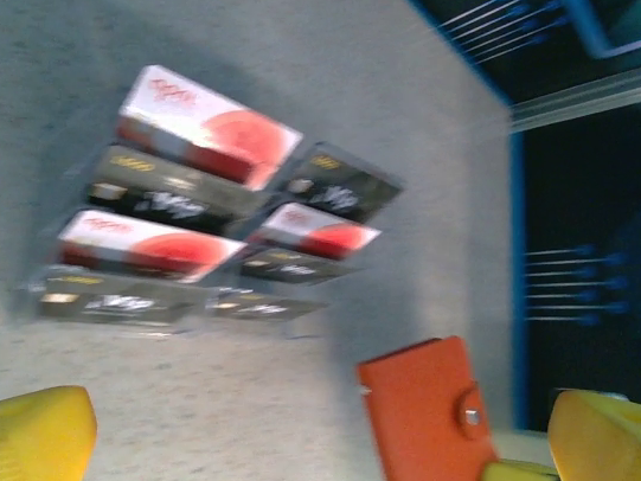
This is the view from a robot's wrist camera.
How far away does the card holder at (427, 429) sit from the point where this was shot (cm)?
about 28 centimetres
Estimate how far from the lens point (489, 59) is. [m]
about 0.72 metres
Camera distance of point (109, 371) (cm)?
about 26 centimetres
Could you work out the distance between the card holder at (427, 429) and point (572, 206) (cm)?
about 63 centimetres
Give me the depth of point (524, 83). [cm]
about 78 centimetres
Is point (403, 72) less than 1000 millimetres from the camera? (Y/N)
Y
